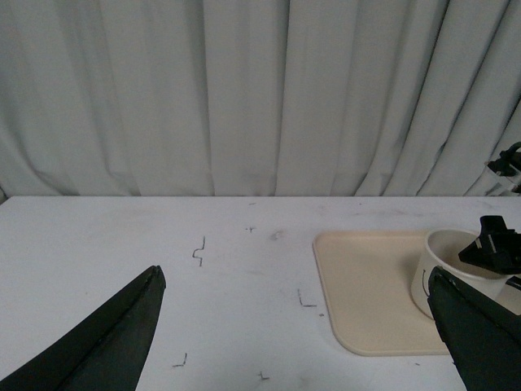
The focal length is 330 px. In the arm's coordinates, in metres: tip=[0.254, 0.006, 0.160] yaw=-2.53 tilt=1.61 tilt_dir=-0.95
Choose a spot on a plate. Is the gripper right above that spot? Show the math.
Plate: pixel (366, 286)
Going straight down, the gripper lands: below the image
Offset right in the image ≈ 0.145 m
Offset up in the image ≈ 0.255 m
Image right, in the arm's axes = (cos(yaw), sin(yaw)) = (cos(-2.53), sin(-2.53)) = (-0.819, -0.574)
Image up, in the arm's axes = (-sin(yaw), cos(yaw)) = (0.574, -0.819)
Move = offset right × image right + offset up × image up = 0.145 × (-0.819, -0.574) + 0.255 × (0.574, -0.819) = (0.028, -0.292) m
Target = tip + move = (0.254, 0.006) + (0.028, -0.292) = (0.282, -0.286) m
Length of the move = √(0.028² + (-0.292)²) = 0.293 m
Lined up (within 0.02 m)? 0.293 ≥ 0.02, so no
